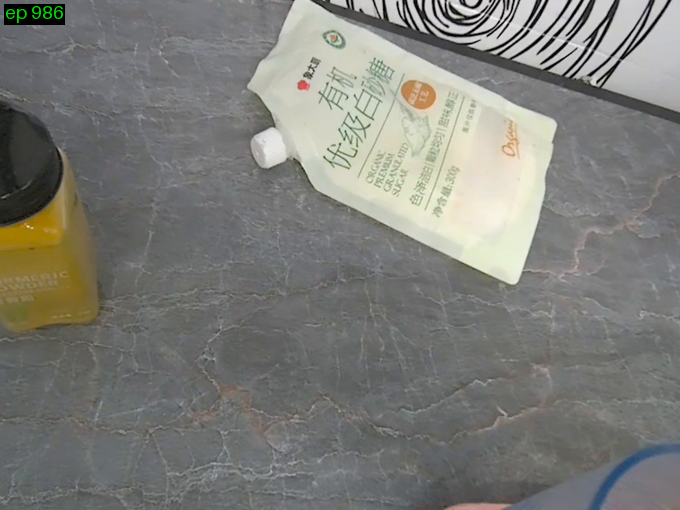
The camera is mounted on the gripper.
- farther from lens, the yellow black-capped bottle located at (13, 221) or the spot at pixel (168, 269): spot at pixel (168, 269)
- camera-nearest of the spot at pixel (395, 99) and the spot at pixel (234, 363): spot at pixel (234, 363)
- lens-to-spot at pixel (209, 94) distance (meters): 0.36
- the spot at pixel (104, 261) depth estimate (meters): 0.29
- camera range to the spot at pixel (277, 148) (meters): 0.34
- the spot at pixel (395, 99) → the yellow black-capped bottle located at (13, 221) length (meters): 0.26
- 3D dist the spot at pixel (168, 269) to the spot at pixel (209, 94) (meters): 0.12
